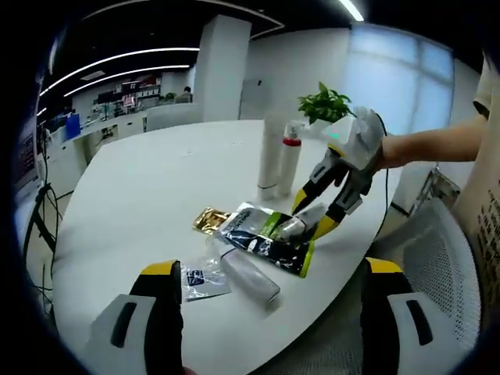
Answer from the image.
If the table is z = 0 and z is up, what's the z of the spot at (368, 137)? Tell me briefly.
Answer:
It's 0.191 m up.
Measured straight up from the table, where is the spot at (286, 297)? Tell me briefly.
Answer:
Its height is 0.000 m.
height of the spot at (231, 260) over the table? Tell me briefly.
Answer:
It's 0.027 m up.
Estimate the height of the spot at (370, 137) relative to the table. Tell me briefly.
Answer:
Its height is 0.192 m.
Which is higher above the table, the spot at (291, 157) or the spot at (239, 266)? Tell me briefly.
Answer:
The spot at (291, 157) is higher.
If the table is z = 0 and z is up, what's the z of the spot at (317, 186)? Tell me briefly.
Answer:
It's 0.086 m up.
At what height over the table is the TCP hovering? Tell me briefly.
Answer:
The tips are 0.100 m up.
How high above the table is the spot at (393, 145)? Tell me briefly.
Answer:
It's 0.190 m up.
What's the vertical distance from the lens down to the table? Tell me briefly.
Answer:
The camera is at 0.210 m.
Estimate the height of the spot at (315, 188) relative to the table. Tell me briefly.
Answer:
It's 0.082 m up.
